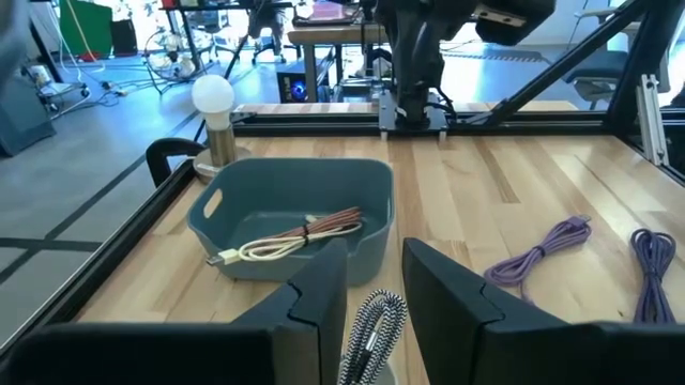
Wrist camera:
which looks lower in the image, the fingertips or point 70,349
In the image, point 70,349 appears lower than the fingertips.
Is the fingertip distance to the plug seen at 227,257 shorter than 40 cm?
yes
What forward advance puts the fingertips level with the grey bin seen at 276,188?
About 33 cm, forward only.
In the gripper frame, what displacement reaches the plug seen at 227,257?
Move the gripper 12 cm left, 11 cm down and 18 cm forward.
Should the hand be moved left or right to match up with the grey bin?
I'm going with left.
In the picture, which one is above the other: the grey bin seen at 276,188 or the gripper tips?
The grey bin seen at 276,188 appears above the gripper tips in the picture.
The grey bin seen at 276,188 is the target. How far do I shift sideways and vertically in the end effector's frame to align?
Move 10 cm left and 9 cm down.
